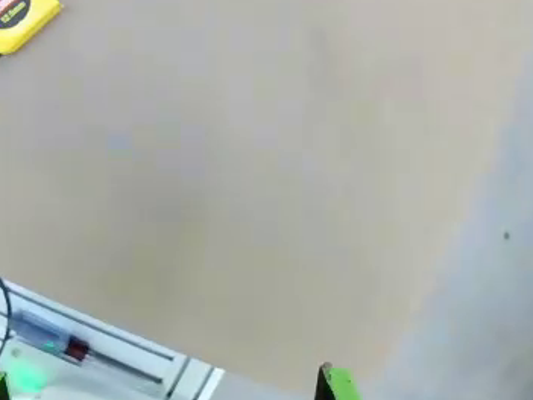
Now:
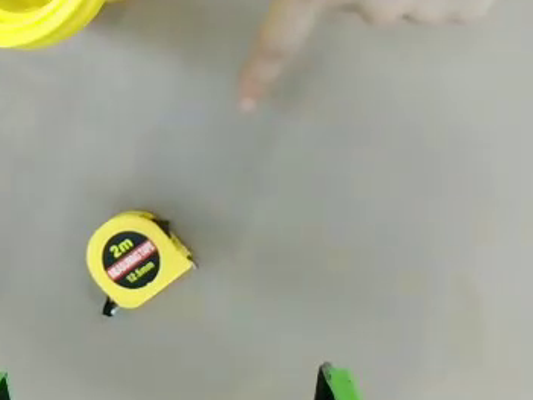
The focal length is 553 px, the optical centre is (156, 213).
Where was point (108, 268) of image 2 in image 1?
out of view
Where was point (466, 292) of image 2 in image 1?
[322, 38]
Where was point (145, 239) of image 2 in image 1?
out of view
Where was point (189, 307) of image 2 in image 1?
[59, 58]
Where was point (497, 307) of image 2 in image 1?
[356, 56]
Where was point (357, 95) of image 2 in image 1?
out of view
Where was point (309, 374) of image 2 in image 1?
[177, 122]
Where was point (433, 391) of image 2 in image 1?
[307, 143]
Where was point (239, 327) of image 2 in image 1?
[106, 74]
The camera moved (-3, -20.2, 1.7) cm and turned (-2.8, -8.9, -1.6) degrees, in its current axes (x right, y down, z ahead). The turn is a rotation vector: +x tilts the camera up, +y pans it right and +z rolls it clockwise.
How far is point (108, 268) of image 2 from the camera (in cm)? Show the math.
Match in image 1: out of view, so can't triangulate
Estimated depth ≈ 36.0 cm
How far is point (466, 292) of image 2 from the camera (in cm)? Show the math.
Match in image 1: (322, 38)
Lens distortion: too large to triangulate
Estimated depth ≈ 34.4 cm
